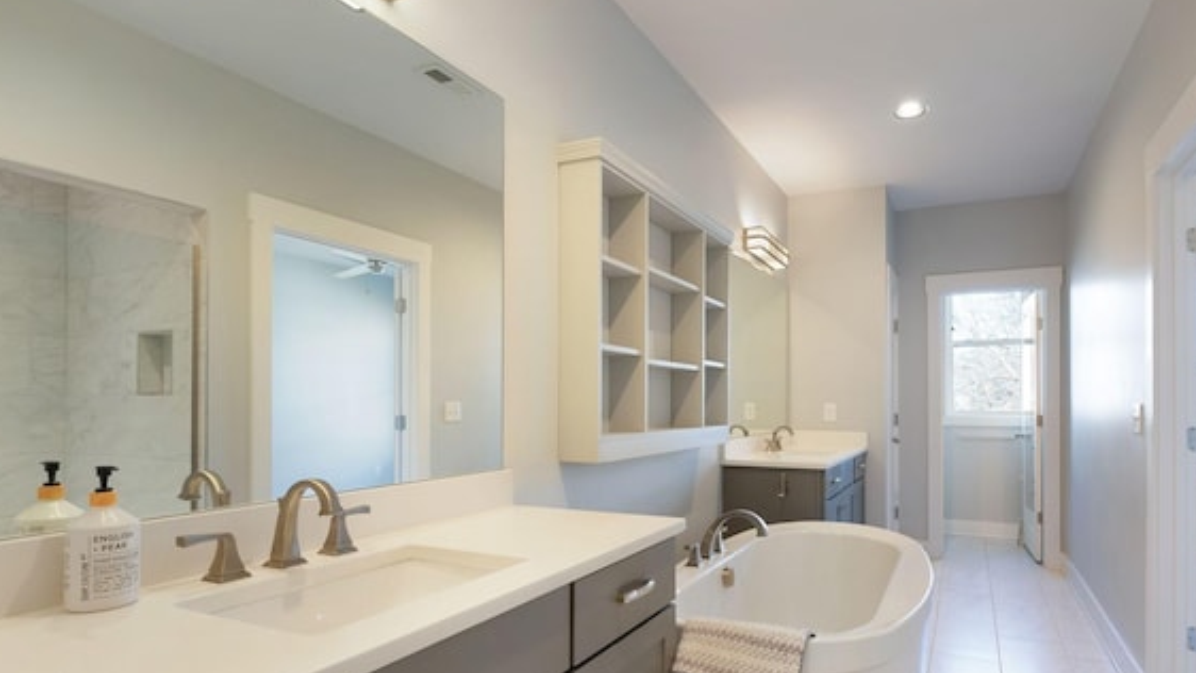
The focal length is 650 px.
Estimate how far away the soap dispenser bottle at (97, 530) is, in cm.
88.6
